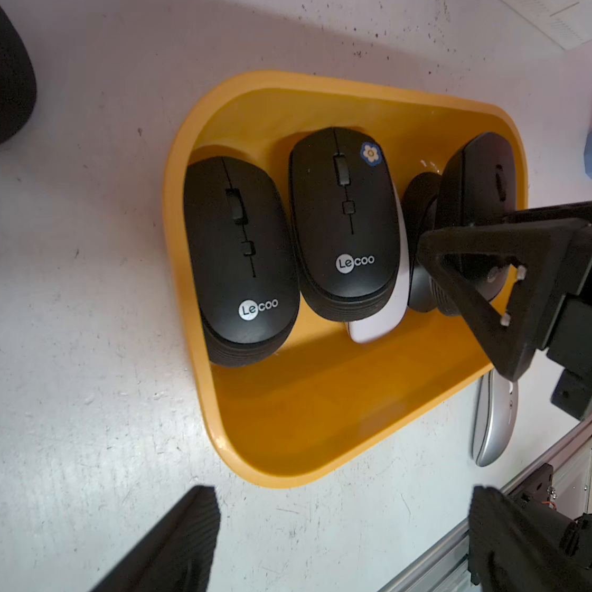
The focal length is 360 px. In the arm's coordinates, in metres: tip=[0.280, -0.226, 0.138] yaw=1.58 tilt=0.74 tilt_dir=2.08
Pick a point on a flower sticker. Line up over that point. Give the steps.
Flower sticker: at (369, 150)
Spot straight below the gripper: (197, 379)
Offset right in the picture ≈ 0.078 m
Offset up in the picture ≈ 0.112 m
Picture right, in the arm's axes = (cos(yaw), sin(yaw)) = (cos(1.58), sin(1.58)) = (-0.009, 1.000)
Picture up, in the arm's axes = (-sin(yaw), cos(yaw)) = (-1.000, -0.009)
Move = offset right * picture right + offset up * picture up = 0.078 * (-0.009, 1.000) + 0.112 * (-1.000, -0.009) = (-0.113, 0.077) m
Target = tip + move = (0.280, -0.226) + (-0.113, 0.077) = (0.167, -0.149) m
Length of the move = sqrt((-0.113)^2 + 0.077^2) = 0.137 m
Lined up already (within 0.02 m)? 0.137 >= 0.02, so no
